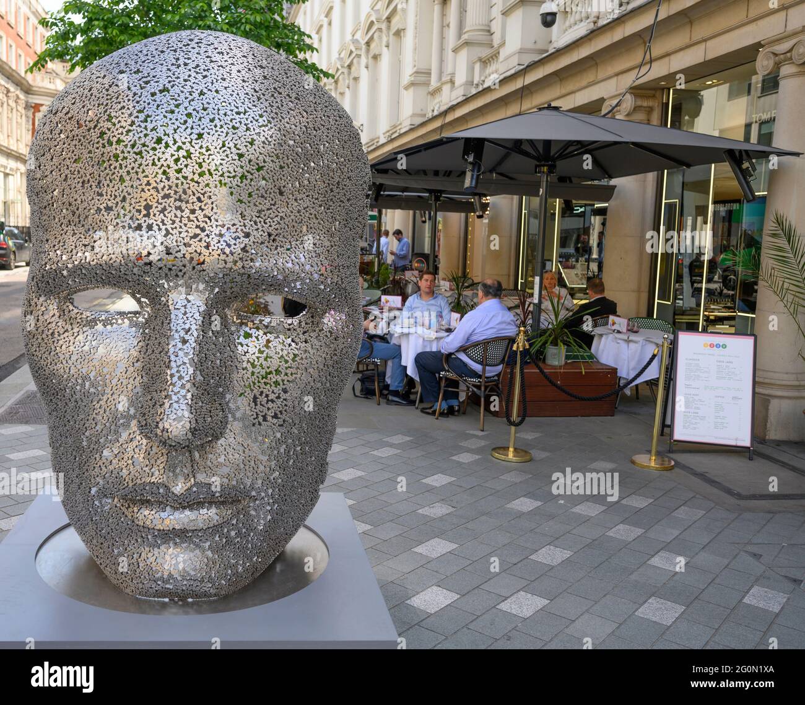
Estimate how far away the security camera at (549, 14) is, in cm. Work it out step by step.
Endpoints: (551, 0), (545, 28)
Actual size: about 42.4 cm
Apparent size = sqrt((551 - 545)^2 + (28 - 0)^2) = 29 px
Focal length: about 760 px
Distance = focal length * actual size / apparent size = 760 * 42.4 / 29 = 1111.2 cm
